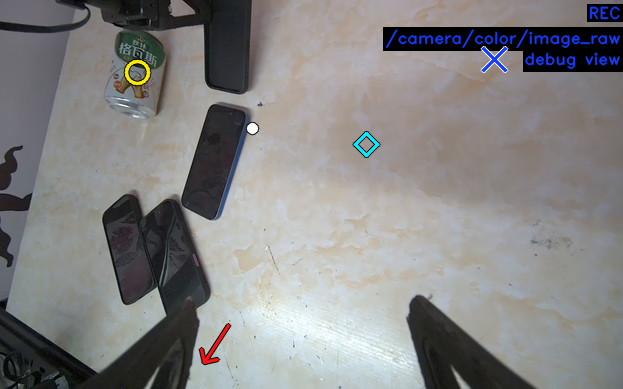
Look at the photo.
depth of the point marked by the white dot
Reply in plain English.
Maybe 301 mm.
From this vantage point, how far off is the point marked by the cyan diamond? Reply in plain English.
Maybe 247 mm.
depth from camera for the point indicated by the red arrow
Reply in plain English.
Depth: 281 mm.
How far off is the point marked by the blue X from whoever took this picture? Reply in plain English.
Maybe 215 mm.
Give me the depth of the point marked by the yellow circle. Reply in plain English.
Close to 320 mm.
